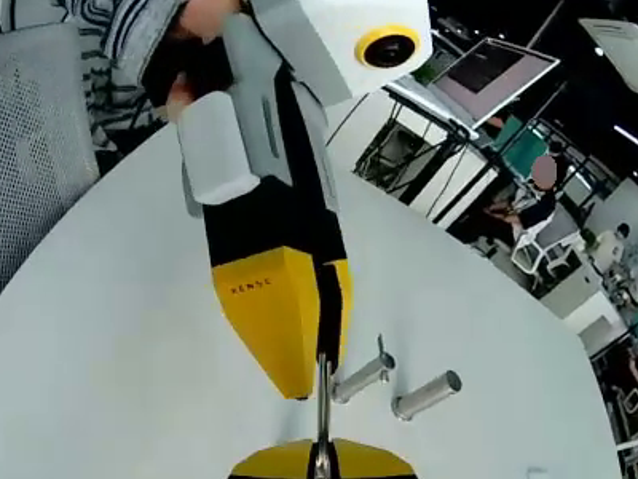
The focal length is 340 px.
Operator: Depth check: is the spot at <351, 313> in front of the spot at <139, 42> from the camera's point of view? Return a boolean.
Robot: False
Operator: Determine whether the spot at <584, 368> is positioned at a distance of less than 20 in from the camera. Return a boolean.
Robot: False
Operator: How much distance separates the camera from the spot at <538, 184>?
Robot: 74.1 in
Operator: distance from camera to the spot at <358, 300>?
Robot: 13.5 in
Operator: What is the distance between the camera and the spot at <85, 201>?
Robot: 9.8 in
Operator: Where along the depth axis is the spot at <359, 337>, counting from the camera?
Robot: 12.1 in
